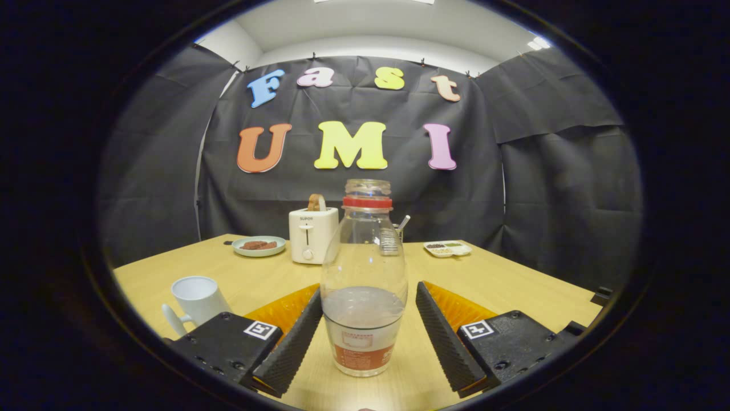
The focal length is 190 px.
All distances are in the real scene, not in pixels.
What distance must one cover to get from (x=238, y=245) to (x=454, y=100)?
140.3 centimetres

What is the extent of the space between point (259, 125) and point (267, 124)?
54mm

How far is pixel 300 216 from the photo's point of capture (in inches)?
18.10

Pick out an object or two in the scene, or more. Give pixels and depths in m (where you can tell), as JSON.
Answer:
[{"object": "blocky housing", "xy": [224, 346]}, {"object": "square fiducial marker", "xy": [261, 329], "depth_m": 0.060}]

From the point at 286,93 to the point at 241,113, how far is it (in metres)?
0.309

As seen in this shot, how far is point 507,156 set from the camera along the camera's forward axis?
860mm

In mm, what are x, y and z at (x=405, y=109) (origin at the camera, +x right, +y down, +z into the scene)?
(194, -643, 863)

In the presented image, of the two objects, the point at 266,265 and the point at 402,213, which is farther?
the point at 402,213

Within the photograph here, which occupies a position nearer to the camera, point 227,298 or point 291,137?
point 227,298

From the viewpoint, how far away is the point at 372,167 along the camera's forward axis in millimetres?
837

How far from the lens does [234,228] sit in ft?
2.606

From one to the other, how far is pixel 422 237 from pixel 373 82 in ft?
3.408

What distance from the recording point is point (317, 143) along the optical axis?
0.820m

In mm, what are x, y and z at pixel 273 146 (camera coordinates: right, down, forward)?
(-486, -378, 804)

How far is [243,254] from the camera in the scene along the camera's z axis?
460 millimetres

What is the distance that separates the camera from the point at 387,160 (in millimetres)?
844

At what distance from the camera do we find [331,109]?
0.831m

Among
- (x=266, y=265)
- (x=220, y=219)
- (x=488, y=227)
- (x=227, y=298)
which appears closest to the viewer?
(x=227, y=298)
